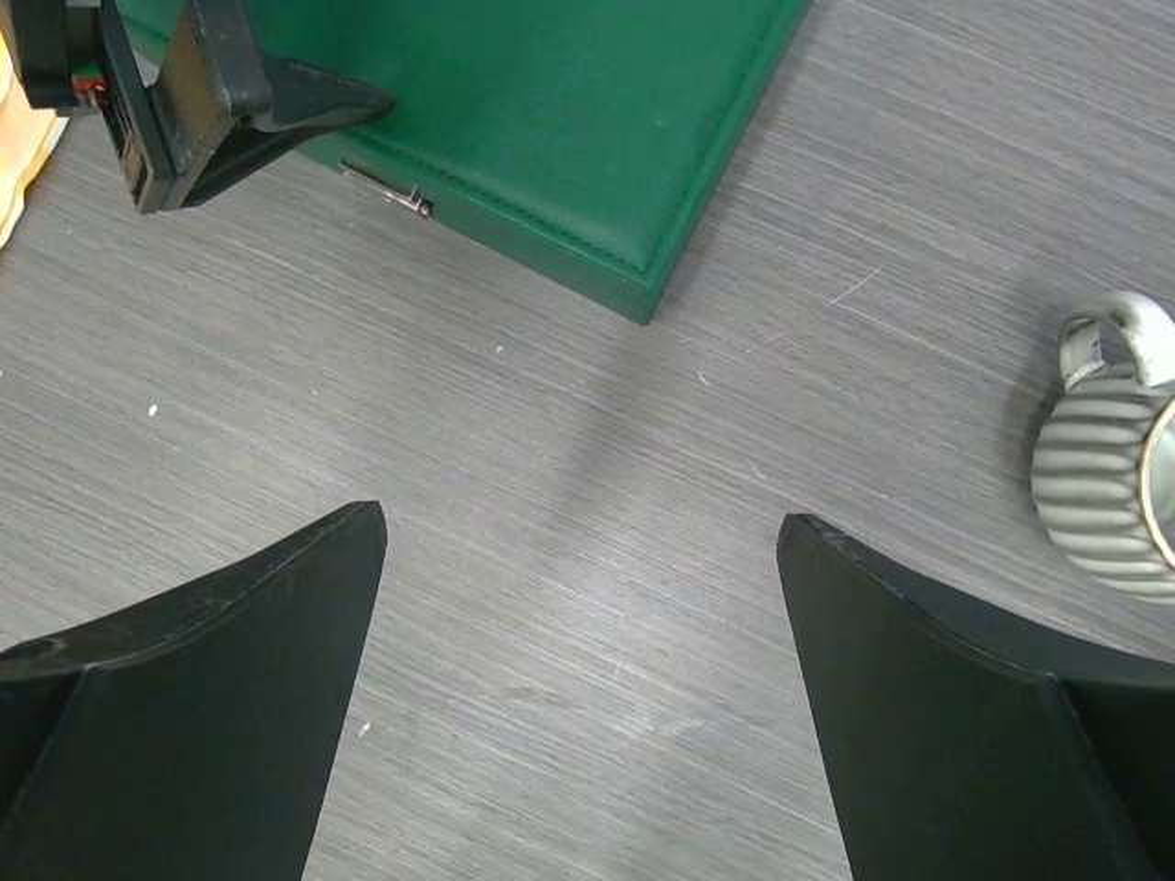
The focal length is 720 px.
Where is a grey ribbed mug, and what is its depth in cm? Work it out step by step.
Pixel: (1102, 459)
Edges: (1102, 298), (1102, 582)
Size in pixels = 582 − 298 = 284 px
Real size ≈ 11.2 cm
Distance = focal length × real size / size in pixels = 720 × 11.2 / 284 = 28.4 cm
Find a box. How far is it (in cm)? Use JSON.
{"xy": [551, 156], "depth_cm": 24.5}
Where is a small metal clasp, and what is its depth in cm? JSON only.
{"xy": [390, 188], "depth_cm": 29.2}
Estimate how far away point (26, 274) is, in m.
0.349
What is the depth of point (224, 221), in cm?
34.3
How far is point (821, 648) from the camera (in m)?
0.124
